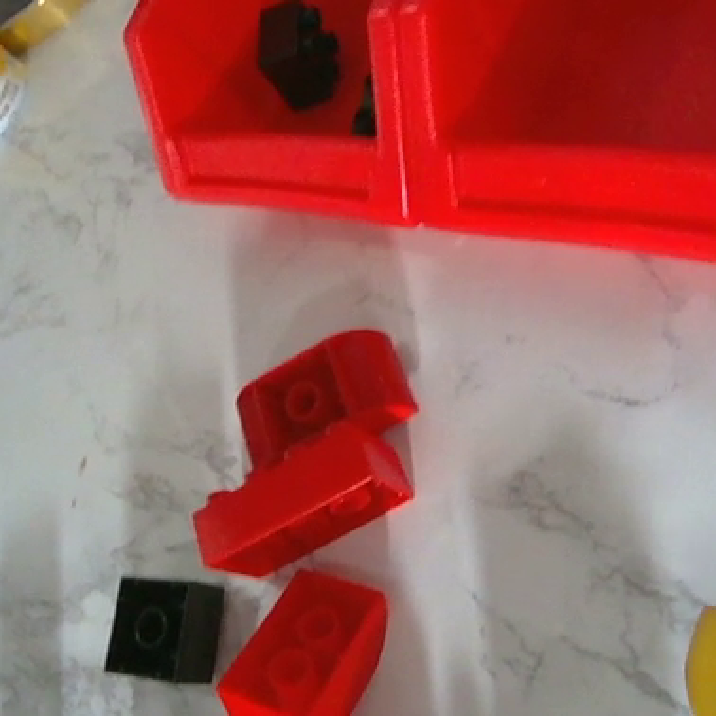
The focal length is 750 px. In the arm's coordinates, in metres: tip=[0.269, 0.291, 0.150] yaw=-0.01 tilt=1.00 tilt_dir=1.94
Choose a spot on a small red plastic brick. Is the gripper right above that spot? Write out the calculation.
Small red plastic brick: at (300, 679)
Spot straight below the gripper: (576, 687)
Gap right in the picture: about -0.070 m
Gap up in the picture: about 0.002 m
Picture right, in the arm's axes = (cos(yaw), sin(yaw)) = (cos(-0.01), sin(-0.01)) = (1.000, -0.010)
Picture up, in the arm's axes = (-sin(yaw), cos(yaw)) = (0.010, 1.000)
Move = gap right * picture right + gap up * picture up = -0.070 * (1.000, -0.010) + 0.002 * (0.010, 1.000) = (-0.070, 0.003) m
Target = tip + move = (0.269, 0.291) + (-0.070, 0.003) = (0.199, 0.294) m
Distance to move = sqrt((-0.070)^2 + 0.003^2) = 0.070 m
Lined up (within 0.02 m)? 0.070 >= 0.02, so no
